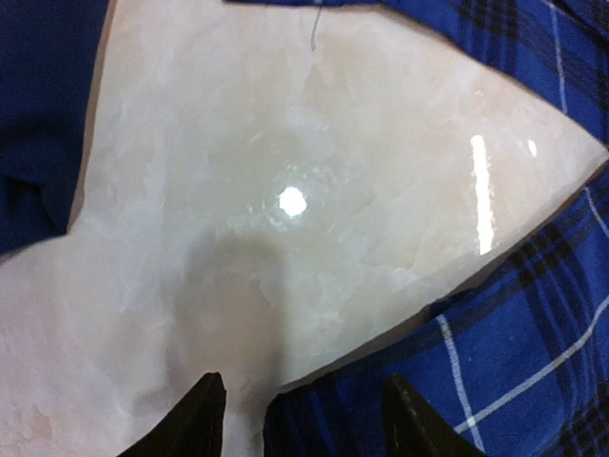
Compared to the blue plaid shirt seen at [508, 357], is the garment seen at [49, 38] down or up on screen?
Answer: Up
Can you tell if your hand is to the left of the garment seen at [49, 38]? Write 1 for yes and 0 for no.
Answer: 0
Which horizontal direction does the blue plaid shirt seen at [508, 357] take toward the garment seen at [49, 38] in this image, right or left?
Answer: Left
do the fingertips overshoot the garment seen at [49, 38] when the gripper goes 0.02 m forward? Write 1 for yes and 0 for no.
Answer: 0
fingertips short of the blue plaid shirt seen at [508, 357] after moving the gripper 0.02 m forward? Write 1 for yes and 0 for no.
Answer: 0
